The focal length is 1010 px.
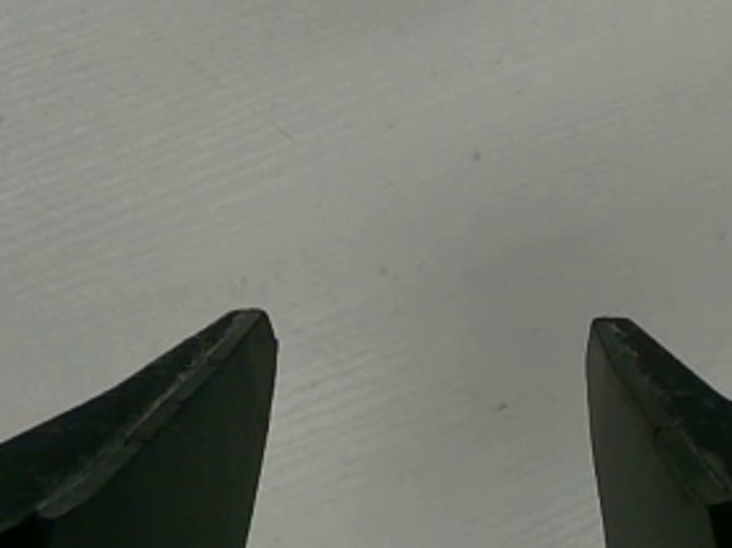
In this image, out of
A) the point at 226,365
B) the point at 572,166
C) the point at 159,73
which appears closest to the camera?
the point at 226,365

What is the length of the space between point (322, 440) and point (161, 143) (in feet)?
0.299

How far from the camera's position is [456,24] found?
0.839 feet

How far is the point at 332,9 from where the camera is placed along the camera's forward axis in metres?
0.251

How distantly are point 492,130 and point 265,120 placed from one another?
5.9 cm

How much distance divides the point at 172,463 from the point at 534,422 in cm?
19.7

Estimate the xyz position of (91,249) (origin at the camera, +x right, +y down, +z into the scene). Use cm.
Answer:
(-6.8, -0.6, 25.9)

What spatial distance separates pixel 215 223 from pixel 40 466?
173mm

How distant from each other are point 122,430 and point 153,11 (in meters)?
0.167

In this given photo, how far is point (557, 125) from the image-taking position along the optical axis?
0.874 feet

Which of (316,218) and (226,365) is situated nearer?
(226,365)

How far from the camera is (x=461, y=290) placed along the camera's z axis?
0.276 metres

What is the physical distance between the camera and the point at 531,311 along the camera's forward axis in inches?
11.03

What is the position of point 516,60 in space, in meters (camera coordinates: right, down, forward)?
(0.039, -0.056, 0.260)

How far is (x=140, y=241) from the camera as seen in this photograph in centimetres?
26.0

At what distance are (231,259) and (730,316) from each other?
14.4cm

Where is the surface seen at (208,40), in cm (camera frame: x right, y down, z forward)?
(-3.8, -5.7, 24.9)

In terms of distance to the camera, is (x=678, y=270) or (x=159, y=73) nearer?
(x=159, y=73)

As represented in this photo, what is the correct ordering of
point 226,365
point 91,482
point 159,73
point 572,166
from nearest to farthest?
1. point 91,482
2. point 226,365
3. point 159,73
4. point 572,166

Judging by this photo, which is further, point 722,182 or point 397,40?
point 722,182

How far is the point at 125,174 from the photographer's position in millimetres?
255

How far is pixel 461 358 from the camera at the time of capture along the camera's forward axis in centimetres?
28.1

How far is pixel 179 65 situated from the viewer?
0.250m
